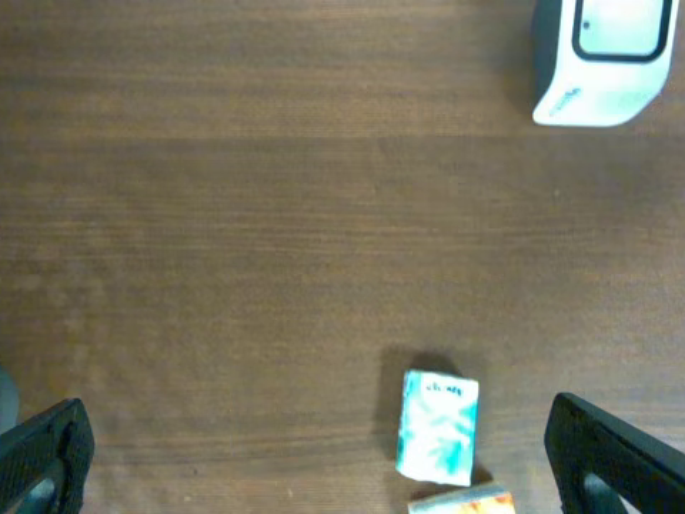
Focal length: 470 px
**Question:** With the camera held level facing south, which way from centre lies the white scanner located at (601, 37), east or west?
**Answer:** West

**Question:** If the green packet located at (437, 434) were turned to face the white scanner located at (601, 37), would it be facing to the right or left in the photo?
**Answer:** Right

